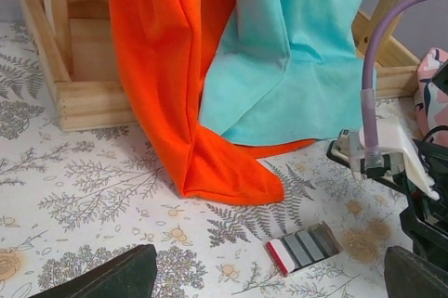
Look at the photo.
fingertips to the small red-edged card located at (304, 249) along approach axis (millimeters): 143
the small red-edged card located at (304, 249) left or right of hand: right
